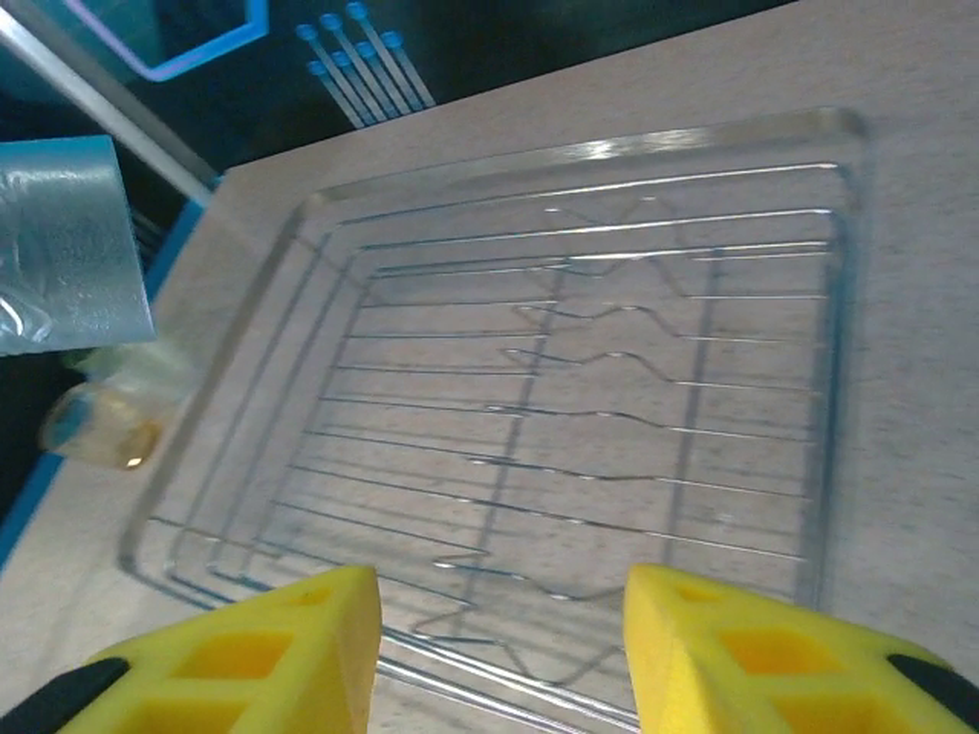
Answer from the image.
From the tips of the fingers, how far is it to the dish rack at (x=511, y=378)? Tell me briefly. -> approx 0.354 m
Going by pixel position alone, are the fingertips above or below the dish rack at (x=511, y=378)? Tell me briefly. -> The fingertips appear below the dish rack at (x=511, y=378) in the picture.
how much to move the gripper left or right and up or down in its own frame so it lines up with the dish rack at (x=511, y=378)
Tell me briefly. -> You'd move 0.012 m right and 0.128 m down.
